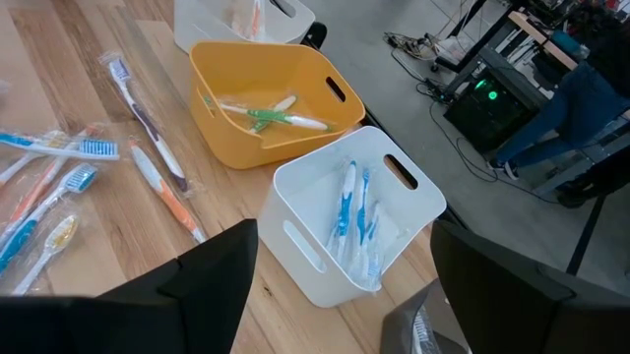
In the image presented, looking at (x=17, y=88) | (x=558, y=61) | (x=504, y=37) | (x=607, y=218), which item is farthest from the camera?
(x=607, y=218)

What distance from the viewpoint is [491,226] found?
2.17 m

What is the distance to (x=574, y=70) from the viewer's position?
2105 mm

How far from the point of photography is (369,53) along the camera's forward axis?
9.660 feet

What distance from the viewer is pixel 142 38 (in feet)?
1.41

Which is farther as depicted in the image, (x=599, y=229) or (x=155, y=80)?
(x=599, y=229)

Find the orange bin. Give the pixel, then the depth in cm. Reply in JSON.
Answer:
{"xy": [266, 84], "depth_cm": 46.6}

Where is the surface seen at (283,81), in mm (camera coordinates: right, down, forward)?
(-47, -147, 483)

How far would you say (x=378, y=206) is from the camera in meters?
0.41

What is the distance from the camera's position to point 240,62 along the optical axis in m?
0.40

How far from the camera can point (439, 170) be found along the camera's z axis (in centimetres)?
229.1

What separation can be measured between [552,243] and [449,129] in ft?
3.85

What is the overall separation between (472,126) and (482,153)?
255 mm

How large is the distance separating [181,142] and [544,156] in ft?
9.42

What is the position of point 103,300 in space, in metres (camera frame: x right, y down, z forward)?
(-0.027, 0.016, 0.041)

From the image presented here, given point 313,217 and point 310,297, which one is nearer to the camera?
point 310,297

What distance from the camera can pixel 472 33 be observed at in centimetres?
340.3

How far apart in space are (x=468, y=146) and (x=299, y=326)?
280.0 cm
